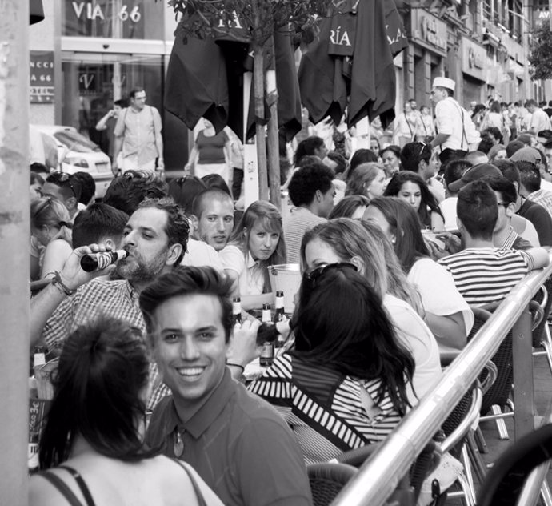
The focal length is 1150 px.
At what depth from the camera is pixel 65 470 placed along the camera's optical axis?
2.12 metres

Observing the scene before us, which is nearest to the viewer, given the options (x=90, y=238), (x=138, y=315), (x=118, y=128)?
(x=138, y=315)

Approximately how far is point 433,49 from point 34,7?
35.7 m

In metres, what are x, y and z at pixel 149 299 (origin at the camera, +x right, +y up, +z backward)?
(-0.34, -0.12, -3.04)

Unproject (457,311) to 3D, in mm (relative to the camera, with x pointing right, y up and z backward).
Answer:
(819, -262, -5180)

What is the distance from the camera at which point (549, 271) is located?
18.2ft

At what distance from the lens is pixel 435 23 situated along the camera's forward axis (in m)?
39.7

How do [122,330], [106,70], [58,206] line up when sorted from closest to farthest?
[122,330] → [58,206] → [106,70]

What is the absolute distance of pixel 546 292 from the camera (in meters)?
6.12

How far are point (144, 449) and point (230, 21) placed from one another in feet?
19.2

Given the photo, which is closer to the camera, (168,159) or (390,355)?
(390,355)

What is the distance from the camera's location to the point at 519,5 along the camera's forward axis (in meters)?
68.5

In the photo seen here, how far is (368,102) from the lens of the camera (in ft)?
35.1

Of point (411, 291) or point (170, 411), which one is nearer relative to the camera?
point (170, 411)

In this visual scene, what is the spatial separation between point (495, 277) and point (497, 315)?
2089mm

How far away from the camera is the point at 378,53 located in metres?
10.7

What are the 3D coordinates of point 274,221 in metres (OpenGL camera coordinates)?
(-0.01, 0.19, -6.74)

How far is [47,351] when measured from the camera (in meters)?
4.71

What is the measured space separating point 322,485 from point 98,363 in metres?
0.79

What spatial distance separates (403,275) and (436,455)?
1913 millimetres

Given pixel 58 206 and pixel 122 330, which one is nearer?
pixel 122 330

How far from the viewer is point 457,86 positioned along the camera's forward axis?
44.8 metres

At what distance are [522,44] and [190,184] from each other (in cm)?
6442
